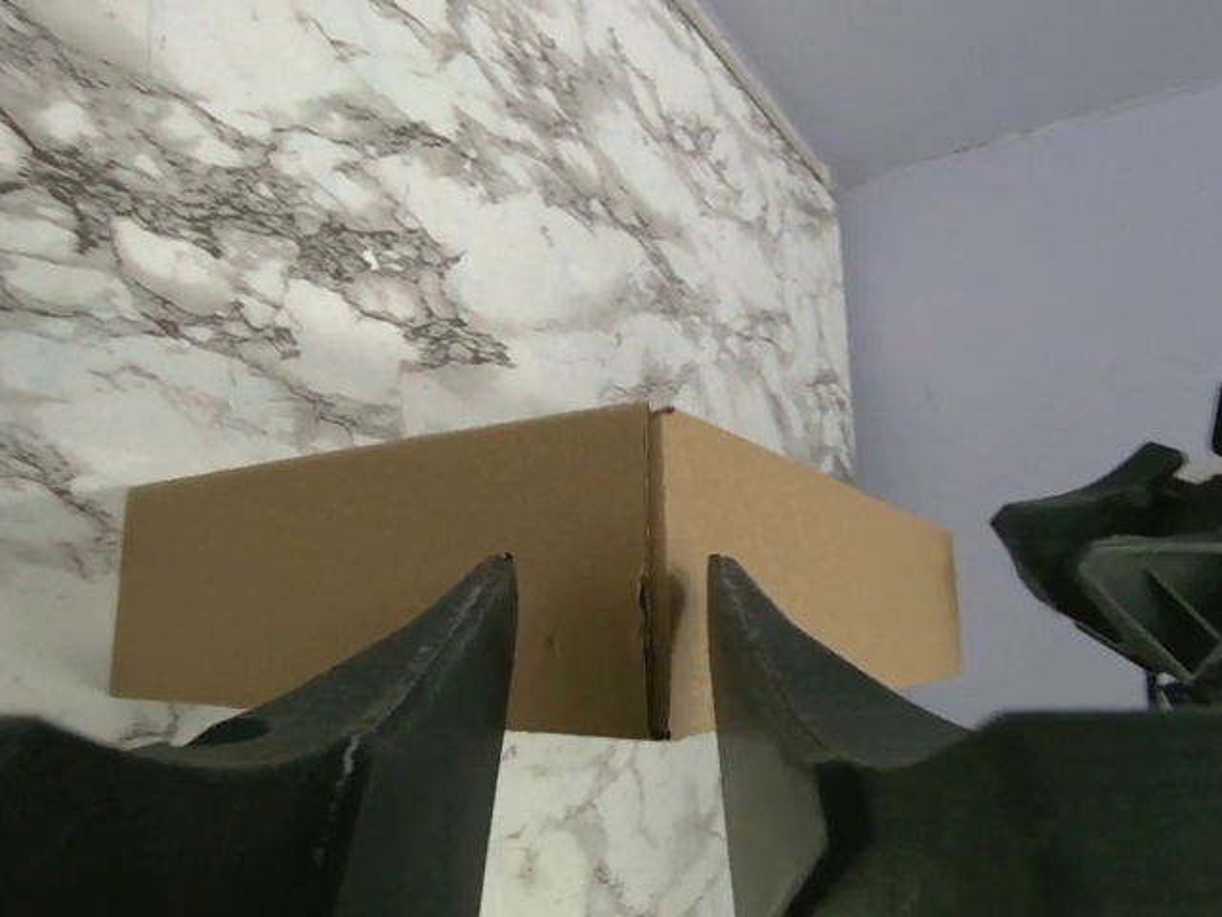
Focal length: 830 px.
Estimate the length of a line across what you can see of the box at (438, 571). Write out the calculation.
Actual size ≈ 29.7 cm
Edges: (123, 571), (953, 571)
Apparent size = 953 - 123 = 830 px
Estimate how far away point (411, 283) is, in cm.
35.3
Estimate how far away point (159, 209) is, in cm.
26.1
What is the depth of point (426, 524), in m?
0.175
